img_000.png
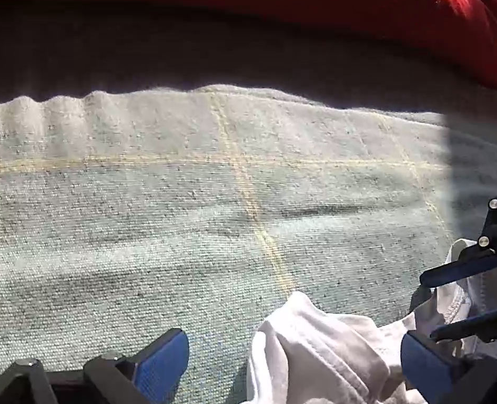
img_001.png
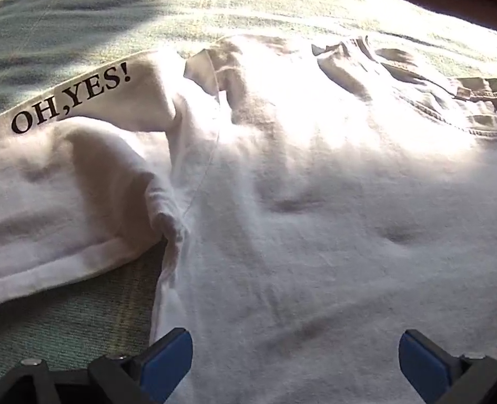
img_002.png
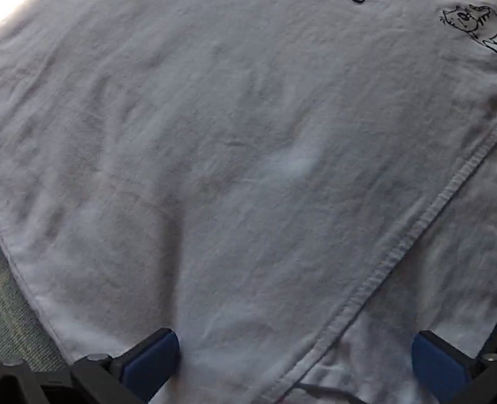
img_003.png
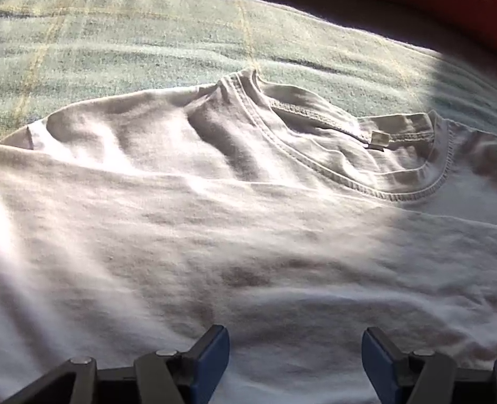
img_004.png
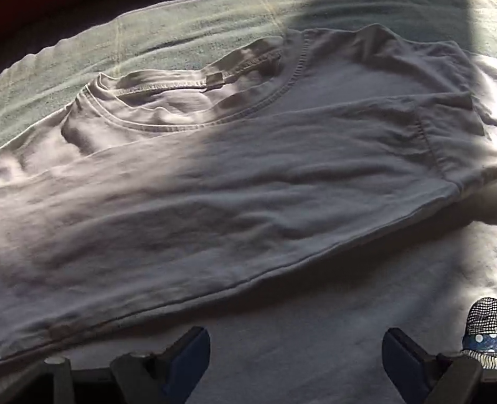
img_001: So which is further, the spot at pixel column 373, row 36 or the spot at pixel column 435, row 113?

Farther: the spot at pixel column 373, row 36

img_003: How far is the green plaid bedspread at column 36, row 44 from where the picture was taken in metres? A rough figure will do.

The depth is 0.24 metres.

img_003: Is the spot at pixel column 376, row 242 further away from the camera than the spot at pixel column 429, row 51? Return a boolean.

False

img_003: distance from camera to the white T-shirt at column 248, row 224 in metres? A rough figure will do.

Its depth is about 0.20 metres.

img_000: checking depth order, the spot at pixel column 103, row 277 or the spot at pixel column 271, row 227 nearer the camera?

The spot at pixel column 103, row 277, I think.

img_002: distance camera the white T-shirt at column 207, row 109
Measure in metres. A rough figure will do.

Around 0.19 metres.

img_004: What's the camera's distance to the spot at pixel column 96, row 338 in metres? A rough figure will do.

The depth is 0.20 metres.

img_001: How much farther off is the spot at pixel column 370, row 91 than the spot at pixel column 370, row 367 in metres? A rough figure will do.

Estimated 0.12 metres.

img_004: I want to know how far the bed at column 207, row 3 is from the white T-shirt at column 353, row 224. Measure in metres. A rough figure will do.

The distance is about 0.32 metres.

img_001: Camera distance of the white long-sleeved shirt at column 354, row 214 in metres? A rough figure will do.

Around 0.22 metres.

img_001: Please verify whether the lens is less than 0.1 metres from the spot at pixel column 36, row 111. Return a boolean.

False

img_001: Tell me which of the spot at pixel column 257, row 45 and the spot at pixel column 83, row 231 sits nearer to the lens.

I'd say the spot at pixel column 83, row 231.

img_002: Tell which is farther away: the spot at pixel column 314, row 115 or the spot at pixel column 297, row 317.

the spot at pixel column 314, row 115

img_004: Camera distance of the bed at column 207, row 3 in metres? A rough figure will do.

About 0.40 metres.

